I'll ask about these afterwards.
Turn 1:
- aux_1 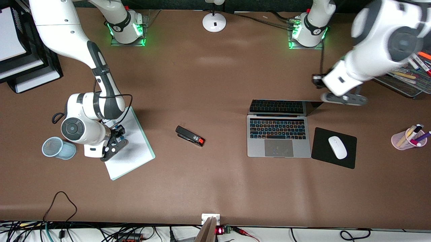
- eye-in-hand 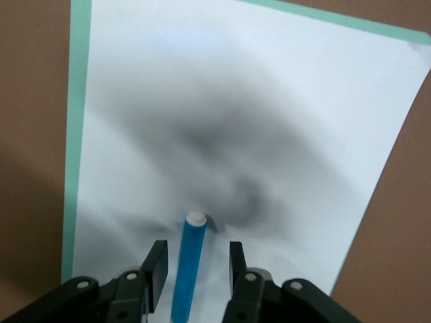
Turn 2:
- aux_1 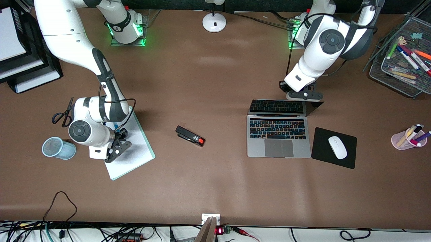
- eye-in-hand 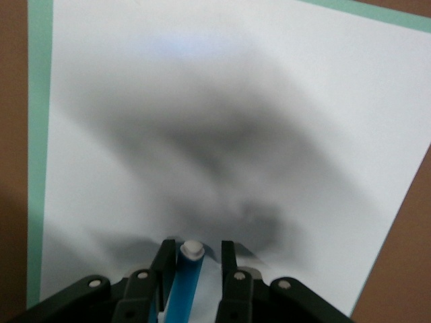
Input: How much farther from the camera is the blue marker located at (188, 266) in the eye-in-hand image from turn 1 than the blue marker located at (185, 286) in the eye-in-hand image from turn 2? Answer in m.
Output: 0.039 m
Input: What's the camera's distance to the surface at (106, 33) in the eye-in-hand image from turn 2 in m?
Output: Approx. 0.134 m
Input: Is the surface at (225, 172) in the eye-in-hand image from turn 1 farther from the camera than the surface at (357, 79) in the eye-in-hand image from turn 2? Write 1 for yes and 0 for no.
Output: 1
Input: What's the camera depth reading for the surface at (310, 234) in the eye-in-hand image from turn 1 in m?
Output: Approx. 0.196 m
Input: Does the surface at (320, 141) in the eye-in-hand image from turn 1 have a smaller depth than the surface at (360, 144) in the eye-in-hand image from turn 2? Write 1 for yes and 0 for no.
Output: 0
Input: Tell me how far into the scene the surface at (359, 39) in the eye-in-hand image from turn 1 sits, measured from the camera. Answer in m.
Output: Approx. 0.158 m
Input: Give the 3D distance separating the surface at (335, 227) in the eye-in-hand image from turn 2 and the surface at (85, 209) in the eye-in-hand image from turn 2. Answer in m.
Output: Approx. 0.155 m
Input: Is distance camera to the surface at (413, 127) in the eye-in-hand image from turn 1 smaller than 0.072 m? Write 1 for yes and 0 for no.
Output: 0
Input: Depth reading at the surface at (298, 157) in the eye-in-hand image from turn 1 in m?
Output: Approx. 0.180 m
